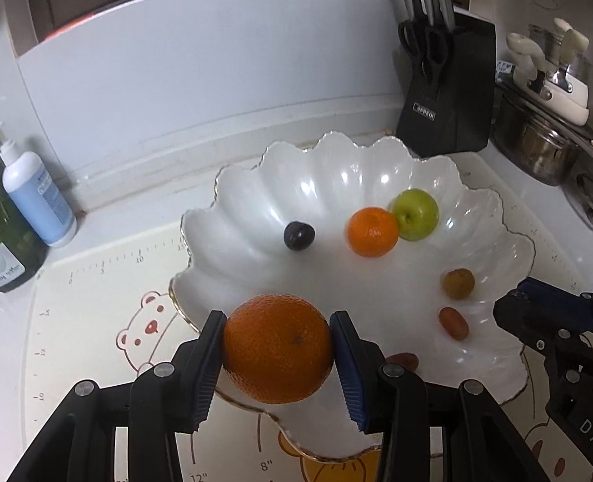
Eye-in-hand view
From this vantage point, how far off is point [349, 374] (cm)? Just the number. 8.4
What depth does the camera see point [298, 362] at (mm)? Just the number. 92
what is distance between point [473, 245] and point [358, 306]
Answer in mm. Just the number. 128
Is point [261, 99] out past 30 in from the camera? no
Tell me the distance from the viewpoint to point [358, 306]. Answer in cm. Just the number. 21.8
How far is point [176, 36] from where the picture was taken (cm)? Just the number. 23.0
